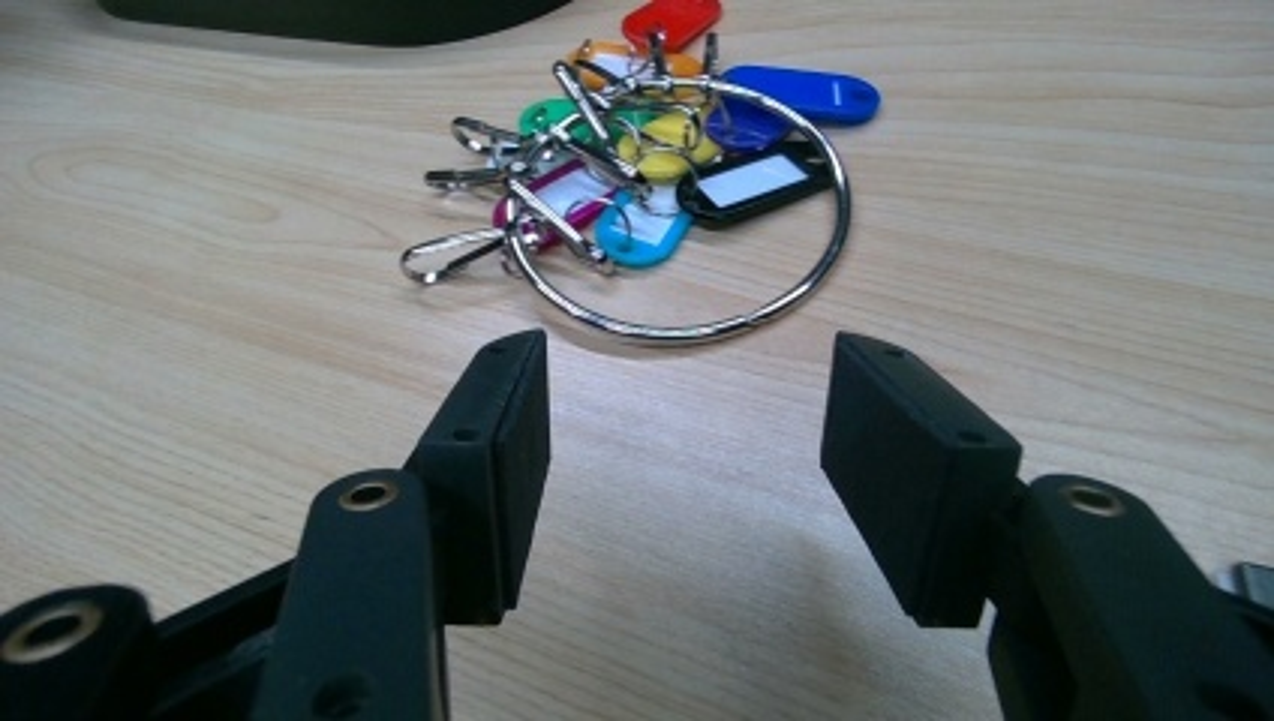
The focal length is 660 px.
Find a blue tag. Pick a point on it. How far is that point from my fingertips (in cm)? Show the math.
Where the fingertips would meet: pixel (687, 398), depth ≈ 11.2 cm
Blue tag: pixel (638, 241), depth ≈ 16.6 cm
Ahead = object depth - fingertip depth = 16.6 - 11.2 = 5.4 cm
Right of the fingertips ≈ -0.8 cm
Down from the fingertips ≈ -3.7 cm
Distance = sqrt(ahead^2 + right^2 + down^2) = sqrt(5.4^2 + (-0.8)^2 + (-3.7)^2) = 6.6 cm
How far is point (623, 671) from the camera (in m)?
0.112
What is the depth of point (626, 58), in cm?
21.5
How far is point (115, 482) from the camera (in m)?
0.150
